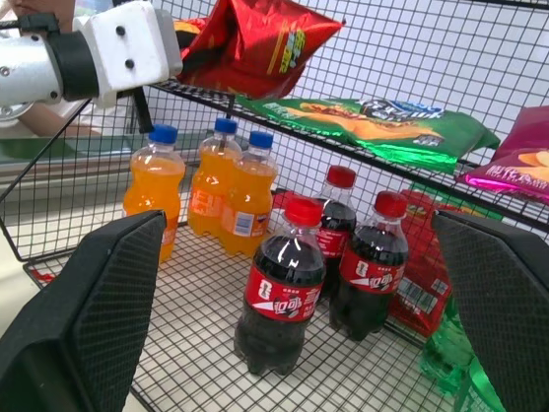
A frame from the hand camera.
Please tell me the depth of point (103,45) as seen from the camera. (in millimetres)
227 mm

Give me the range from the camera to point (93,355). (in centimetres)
6.1 cm

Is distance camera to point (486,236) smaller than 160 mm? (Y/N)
Y

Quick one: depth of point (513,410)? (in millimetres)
73 mm

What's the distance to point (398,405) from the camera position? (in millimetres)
349 mm

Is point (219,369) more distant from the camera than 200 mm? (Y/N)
Y

